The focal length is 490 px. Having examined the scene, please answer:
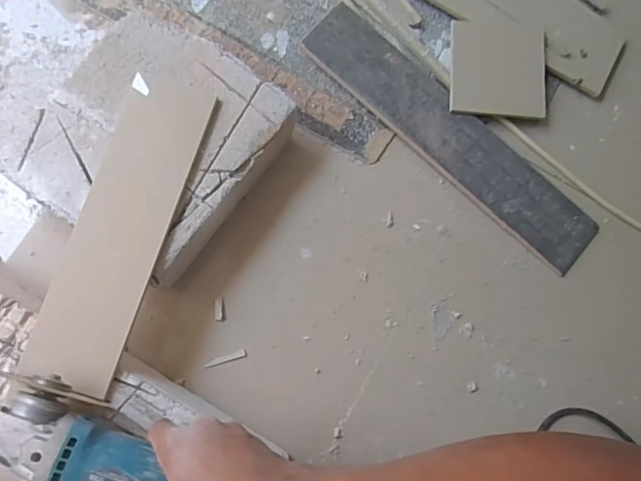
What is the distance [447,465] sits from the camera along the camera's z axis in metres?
0.312

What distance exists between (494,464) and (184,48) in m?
0.445

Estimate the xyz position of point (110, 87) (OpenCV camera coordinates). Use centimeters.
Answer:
(-20.2, -14.8, 46.7)

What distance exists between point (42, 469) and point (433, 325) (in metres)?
0.378

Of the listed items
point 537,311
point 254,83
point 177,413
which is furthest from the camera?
point 537,311

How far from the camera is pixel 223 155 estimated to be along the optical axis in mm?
466

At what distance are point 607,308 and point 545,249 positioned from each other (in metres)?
0.091

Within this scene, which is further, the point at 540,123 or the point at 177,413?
the point at 540,123

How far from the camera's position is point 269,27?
55.6cm

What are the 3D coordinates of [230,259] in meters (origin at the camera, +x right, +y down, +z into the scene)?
(-0.097, 0.020, 0.522)

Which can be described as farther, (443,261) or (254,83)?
(443,261)

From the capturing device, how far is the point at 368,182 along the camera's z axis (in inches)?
21.38

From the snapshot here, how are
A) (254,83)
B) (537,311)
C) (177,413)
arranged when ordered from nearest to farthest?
(177,413) < (254,83) < (537,311)

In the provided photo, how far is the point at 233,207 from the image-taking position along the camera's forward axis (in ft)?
1.740

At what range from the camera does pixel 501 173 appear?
21.28 inches

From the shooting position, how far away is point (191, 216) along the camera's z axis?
17.97 inches

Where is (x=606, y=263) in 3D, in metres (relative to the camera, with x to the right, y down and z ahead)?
(0.310, 0.025, 0.531)

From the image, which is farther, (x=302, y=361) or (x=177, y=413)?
(x=302, y=361)

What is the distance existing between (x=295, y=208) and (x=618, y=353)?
1.270 ft

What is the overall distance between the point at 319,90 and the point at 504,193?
9.27 inches

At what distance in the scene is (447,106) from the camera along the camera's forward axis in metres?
0.542

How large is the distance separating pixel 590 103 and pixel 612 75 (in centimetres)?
4.4

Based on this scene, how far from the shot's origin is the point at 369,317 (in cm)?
52.7
